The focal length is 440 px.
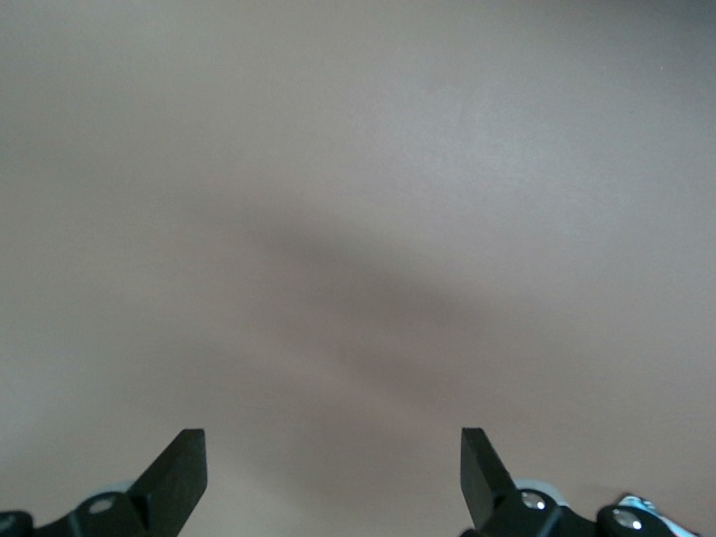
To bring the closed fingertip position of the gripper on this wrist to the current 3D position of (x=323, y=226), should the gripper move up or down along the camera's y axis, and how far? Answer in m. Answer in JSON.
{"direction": "up", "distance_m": 0.115}

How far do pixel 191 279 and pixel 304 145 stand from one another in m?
0.21

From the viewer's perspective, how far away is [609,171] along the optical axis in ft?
1.43

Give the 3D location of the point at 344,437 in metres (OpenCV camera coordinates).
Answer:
(-0.021, 0.202, 0.532)

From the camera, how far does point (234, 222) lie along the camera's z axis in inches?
19.93

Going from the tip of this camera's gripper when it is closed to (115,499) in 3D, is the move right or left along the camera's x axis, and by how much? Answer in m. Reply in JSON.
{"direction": "left", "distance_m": 0.051}

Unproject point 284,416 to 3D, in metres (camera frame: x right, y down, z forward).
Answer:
(-0.096, 0.178, 0.539)

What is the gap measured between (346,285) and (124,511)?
1.315ft

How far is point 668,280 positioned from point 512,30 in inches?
11.82

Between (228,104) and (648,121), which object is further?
(228,104)

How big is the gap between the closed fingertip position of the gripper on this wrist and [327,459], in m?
0.41

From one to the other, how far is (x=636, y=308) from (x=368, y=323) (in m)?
0.29

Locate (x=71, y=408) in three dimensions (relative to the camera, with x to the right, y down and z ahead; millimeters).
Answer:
(-396, 185, 586)

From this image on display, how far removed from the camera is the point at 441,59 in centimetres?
44.3

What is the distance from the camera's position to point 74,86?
19.98 inches

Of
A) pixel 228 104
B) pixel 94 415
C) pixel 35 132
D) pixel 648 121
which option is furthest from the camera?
pixel 94 415

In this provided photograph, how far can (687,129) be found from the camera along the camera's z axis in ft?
1.38

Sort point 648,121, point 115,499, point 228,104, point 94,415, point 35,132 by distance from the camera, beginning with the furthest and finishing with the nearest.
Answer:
1. point 94,415
2. point 35,132
3. point 228,104
4. point 648,121
5. point 115,499

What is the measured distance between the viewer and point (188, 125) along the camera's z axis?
0.49 meters

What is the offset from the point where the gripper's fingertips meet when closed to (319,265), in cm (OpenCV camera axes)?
(-3.8, -7.1, 33.6)

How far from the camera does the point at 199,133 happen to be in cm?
49.5

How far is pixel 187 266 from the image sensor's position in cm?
52.5

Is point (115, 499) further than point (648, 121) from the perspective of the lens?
No

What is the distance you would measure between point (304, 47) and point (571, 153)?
300mm

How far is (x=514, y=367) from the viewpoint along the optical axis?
1.593 ft

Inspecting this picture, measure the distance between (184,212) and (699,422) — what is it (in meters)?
0.62
